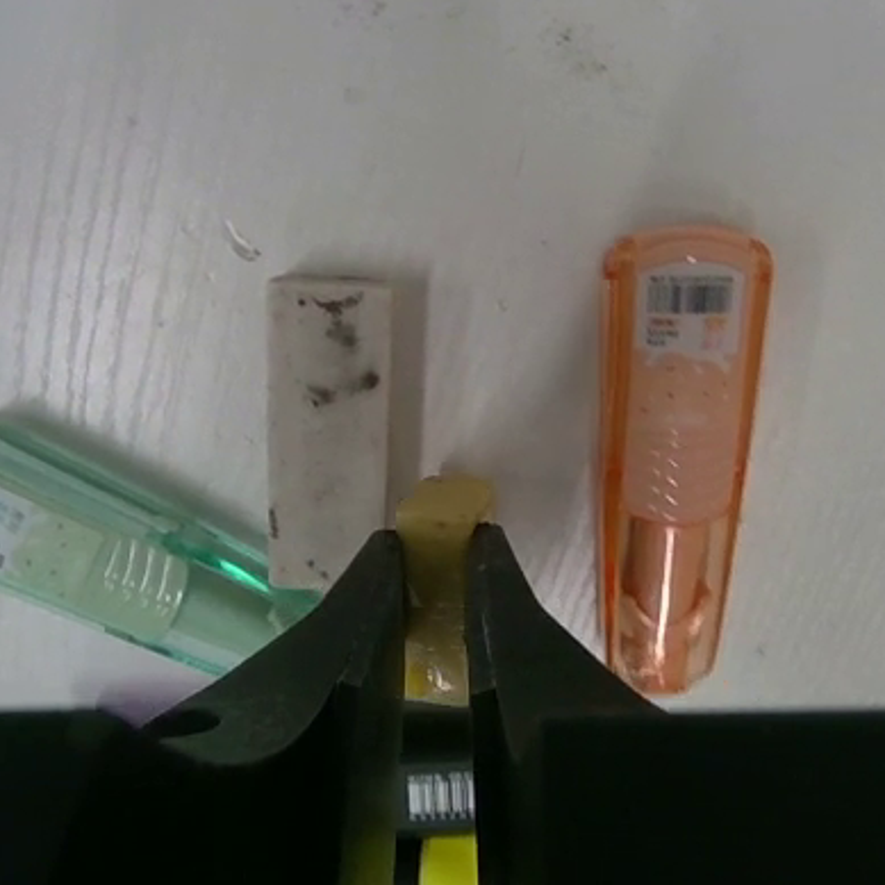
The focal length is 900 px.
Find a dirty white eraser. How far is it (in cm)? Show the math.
Pixel: (328, 426)
Opposite edges: (269, 432), (387, 432)
Apparent size = 387 − 269 = 118 px
True size ≈ 2.0 cm
Distance from the camera = focal length × true size ÷ apparent size = 900 × 2.0 ÷ 118 = 15.3 cm
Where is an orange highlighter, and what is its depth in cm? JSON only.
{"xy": [681, 449], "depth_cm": 14.8}
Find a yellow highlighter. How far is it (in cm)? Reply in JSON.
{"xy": [444, 513], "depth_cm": 14.5}
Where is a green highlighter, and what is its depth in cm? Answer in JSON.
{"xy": [83, 551], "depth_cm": 15.4}
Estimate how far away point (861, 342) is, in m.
0.155
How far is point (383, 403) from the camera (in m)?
0.150
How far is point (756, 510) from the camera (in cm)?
16.5
